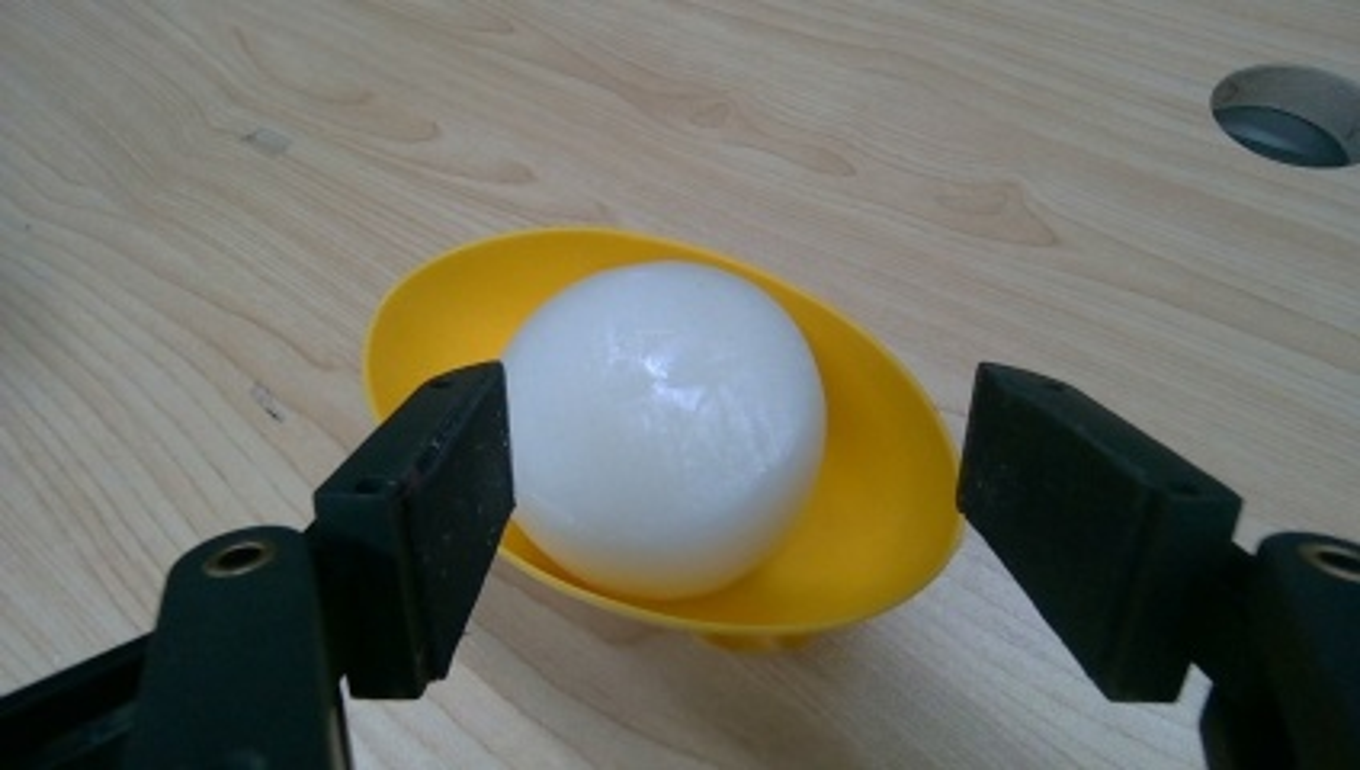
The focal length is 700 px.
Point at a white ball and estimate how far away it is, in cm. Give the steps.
Location: (668, 405)
Endpoints: (654, 263), (681, 596)
Size in pixels = √((681 - 654)² + (596 - 263)²) = 334 px
Actual size ≈ 6.5 cm
Distance = focal length × actual size / size in pixels = 700 × 6.5 / 334 = 13.6 cm
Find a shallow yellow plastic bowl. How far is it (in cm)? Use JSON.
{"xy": [870, 543], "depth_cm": 13.2}
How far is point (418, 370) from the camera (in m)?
0.156
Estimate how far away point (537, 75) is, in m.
0.281
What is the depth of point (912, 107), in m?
0.249
